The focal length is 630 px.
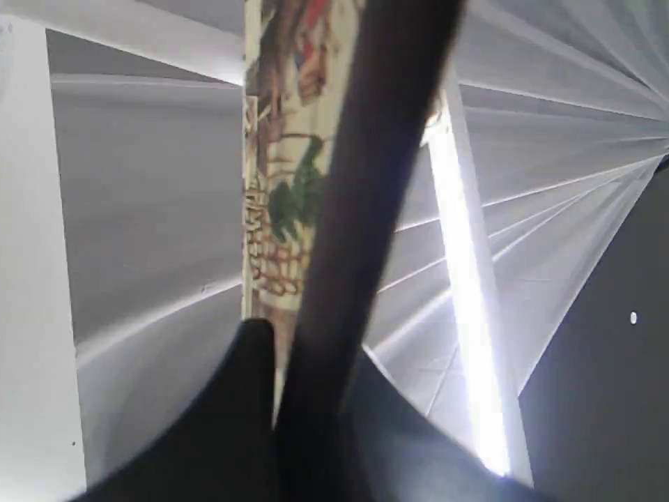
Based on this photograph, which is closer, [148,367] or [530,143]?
[530,143]

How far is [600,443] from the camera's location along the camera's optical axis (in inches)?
143.59

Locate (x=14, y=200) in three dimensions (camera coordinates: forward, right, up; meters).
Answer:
(0.526, -0.277, 0.043)

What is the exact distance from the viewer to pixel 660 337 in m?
3.527

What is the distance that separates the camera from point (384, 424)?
0.082 metres

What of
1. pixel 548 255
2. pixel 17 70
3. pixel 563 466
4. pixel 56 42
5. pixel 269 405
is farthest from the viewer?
pixel 563 466

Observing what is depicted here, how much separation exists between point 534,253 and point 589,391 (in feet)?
7.676

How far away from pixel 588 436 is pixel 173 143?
3.151 metres

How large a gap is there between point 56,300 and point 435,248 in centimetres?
107.9

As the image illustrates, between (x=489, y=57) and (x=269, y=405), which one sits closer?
(x=269, y=405)

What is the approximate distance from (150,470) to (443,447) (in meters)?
0.033

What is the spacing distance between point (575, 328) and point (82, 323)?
2.826m

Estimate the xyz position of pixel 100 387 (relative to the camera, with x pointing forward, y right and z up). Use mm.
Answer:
(1696, -638, -371)

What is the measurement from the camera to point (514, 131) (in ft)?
4.684

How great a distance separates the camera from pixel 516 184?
1504 mm

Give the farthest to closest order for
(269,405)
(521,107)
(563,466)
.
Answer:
(563,466) → (521,107) → (269,405)

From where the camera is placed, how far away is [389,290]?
1.642m

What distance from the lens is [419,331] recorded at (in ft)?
5.672

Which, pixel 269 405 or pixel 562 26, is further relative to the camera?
pixel 562 26

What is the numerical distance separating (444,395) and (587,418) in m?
2.133

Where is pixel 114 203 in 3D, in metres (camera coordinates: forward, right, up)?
(1.393, -0.500, 0.106)

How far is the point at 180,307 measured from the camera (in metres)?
1.581

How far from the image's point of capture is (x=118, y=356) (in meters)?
1.645
